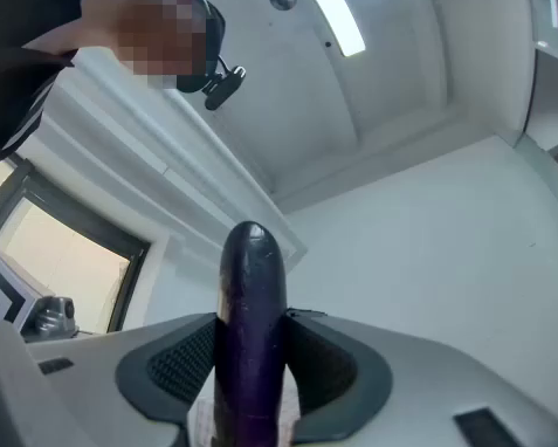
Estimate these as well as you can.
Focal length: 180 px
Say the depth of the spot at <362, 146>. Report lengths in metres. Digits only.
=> 2.3
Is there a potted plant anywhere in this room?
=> No, there is no potted plant in view.
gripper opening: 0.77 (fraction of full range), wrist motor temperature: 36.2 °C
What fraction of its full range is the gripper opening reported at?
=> 0.77 of full range
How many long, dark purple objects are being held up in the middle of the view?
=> There is one.
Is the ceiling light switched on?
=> Yes, it's glowing.
